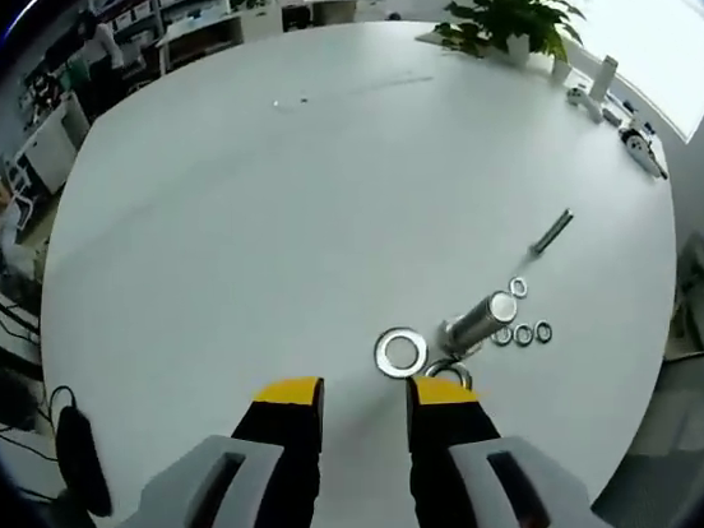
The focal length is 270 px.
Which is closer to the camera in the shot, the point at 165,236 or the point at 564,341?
the point at 564,341

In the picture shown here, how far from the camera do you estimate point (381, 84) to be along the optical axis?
36.4cm

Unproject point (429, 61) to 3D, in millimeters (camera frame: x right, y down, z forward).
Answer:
(164, -440, 449)

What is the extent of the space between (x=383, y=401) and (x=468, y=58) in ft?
2.54

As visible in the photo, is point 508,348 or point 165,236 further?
point 165,236

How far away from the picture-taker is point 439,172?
25.5 cm

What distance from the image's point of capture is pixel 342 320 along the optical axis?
18.1 centimetres

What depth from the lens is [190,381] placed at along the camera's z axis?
0.509 feet

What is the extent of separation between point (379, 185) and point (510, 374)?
19.6cm

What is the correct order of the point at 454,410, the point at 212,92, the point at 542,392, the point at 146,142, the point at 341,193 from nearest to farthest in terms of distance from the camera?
the point at 454,410
the point at 542,392
the point at 341,193
the point at 146,142
the point at 212,92

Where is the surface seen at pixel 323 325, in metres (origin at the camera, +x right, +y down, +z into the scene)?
(-0.019, 0.042, 0.179)

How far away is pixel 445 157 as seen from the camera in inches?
10.54

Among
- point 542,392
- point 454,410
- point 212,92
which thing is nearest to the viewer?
point 454,410

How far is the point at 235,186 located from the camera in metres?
0.24

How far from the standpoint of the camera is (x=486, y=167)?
0.864 feet

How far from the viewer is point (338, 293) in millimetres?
190

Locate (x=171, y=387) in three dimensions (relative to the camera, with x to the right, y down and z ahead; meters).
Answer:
(-0.134, 0.091, 0.151)

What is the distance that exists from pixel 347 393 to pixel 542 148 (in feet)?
1.33

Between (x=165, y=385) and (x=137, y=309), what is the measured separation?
7.6 cm

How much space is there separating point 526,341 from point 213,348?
23.1 cm

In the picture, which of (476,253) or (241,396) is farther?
(476,253)

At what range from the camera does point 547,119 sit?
35.8 cm

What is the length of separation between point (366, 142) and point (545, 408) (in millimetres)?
308
